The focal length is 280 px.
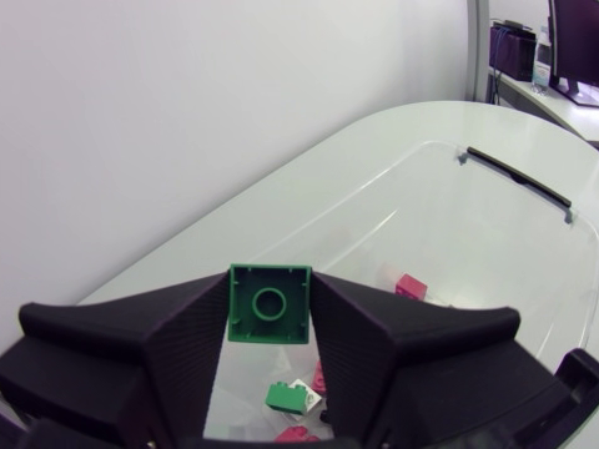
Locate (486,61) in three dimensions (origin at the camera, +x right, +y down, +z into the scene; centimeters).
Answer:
(57.7, -46.3, 60.5)

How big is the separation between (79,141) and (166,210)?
7.28 inches

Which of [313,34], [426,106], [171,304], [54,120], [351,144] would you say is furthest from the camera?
[426,106]

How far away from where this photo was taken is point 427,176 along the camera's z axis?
0.763 feet

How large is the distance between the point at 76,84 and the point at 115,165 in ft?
0.437

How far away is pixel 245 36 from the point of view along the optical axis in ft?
1.254

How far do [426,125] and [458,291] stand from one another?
0.455 metres

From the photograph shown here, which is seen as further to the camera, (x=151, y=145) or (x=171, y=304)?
(x=151, y=145)

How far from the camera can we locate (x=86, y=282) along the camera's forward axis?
0.365 metres

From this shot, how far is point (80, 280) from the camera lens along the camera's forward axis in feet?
1.164

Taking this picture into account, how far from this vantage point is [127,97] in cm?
30.6

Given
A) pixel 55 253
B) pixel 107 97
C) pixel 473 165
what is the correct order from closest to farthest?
pixel 473 165, pixel 107 97, pixel 55 253

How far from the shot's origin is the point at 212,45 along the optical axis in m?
0.354

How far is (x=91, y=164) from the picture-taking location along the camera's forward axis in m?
0.308

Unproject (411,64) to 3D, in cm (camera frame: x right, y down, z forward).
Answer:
(38.2, -51.3, 77.1)

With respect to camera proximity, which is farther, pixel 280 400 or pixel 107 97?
pixel 107 97

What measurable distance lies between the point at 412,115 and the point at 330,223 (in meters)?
0.592

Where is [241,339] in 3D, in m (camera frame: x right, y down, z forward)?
(-0.021, 0.043, 0.098)

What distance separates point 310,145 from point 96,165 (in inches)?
16.90

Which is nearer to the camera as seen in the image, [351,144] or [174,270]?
[174,270]

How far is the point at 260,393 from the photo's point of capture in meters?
0.238

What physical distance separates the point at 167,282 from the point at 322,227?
0.285m

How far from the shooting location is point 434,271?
0.284 metres
